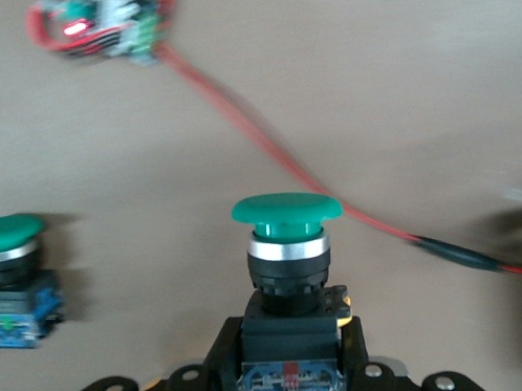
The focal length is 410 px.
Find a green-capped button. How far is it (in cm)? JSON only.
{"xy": [290, 217], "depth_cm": 13.1}
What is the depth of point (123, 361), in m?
0.283
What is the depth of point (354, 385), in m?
0.110
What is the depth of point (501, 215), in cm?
25.4
